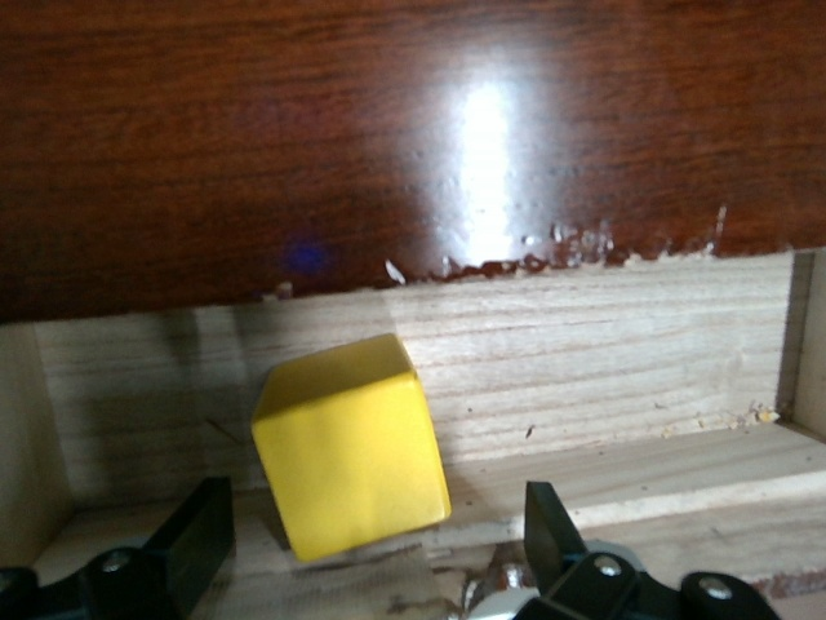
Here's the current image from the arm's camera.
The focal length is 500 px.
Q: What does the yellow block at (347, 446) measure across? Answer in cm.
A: 4.8 cm
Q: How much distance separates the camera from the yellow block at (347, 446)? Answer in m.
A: 0.139 m
